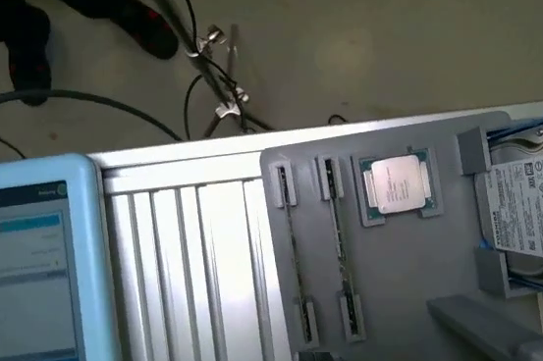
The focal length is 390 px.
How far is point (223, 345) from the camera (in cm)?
32.4
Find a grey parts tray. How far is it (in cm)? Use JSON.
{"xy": [407, 259], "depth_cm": 31.4}
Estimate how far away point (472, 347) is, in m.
0.314
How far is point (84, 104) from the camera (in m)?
1.143
